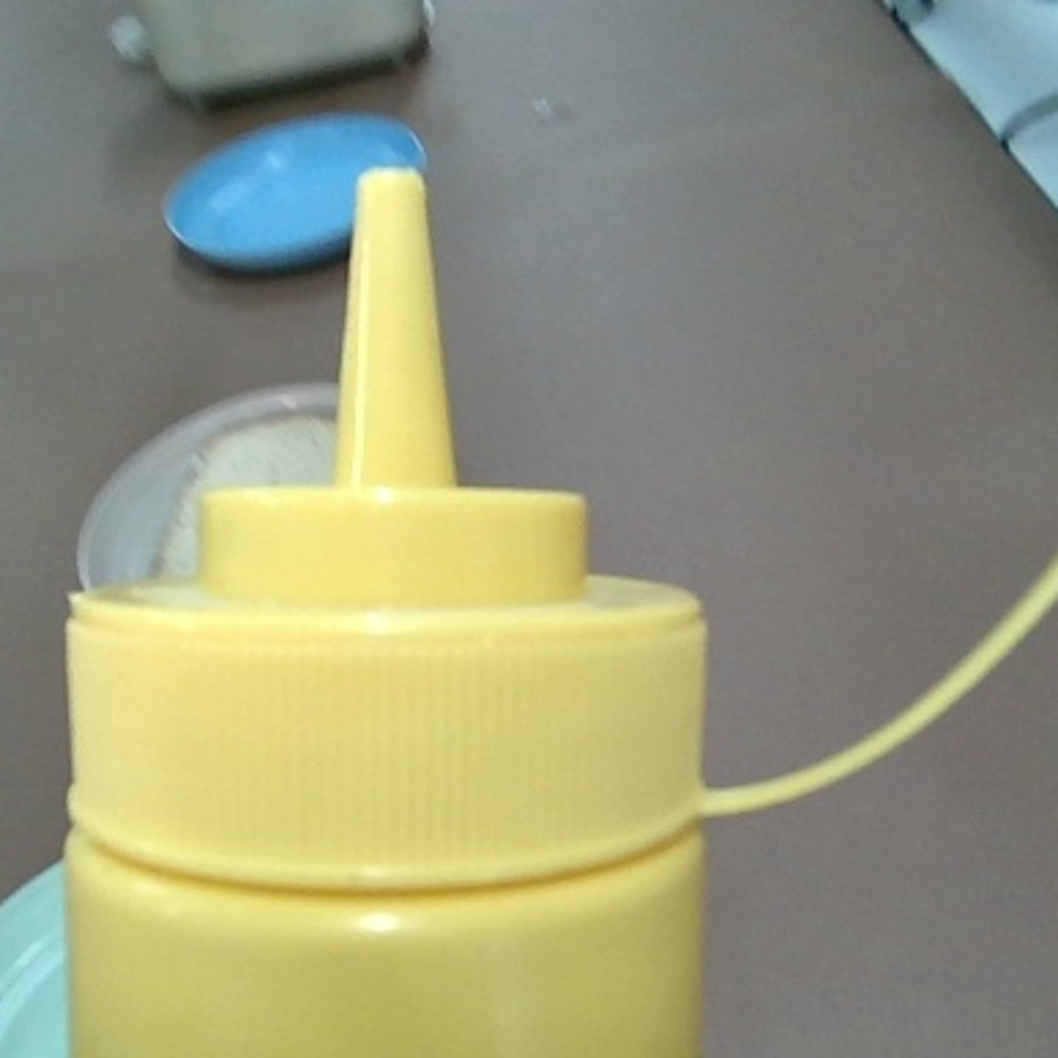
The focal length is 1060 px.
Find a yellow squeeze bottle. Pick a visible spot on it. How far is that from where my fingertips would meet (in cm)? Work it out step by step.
Where the fingertips would meet: at (426, 1046), depth ~ 16.4 cm
Yellow squeeze bottle: at (384, 859), depth ~ 7.3 cm
Ahead = object depth - fingertip depth = 7.3 - 16.4 = -9.1 cm
Right of the fingertips ~ 0.3 cm
Down from the fingertips ~ -4.6 cm
Distance = sqrt(ahead**2 + right**2 + down**2) = sqrt((-9.1)**2 + 0.3**2 + (-4.6)**2) = 10.2 cm
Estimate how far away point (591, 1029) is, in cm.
8.0
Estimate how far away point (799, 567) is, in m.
0.497
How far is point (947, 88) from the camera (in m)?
0.774
